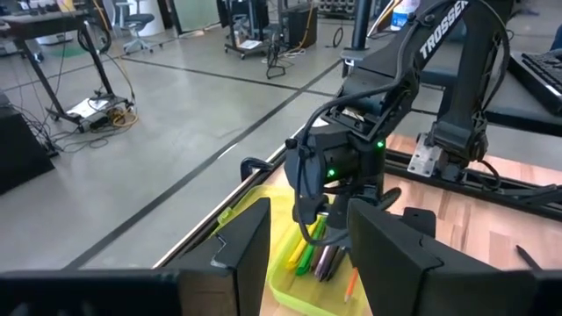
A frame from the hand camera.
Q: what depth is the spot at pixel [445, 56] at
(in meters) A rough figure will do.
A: 0.9
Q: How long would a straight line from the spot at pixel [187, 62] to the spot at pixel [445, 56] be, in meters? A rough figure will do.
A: 4.1
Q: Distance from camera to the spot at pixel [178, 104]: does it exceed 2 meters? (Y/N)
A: Y
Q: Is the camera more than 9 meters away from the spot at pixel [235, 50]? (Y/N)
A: N
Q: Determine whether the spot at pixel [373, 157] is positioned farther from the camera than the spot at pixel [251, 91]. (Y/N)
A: N
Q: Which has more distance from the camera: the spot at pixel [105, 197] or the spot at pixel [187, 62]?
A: spot at pixel [187, 62]
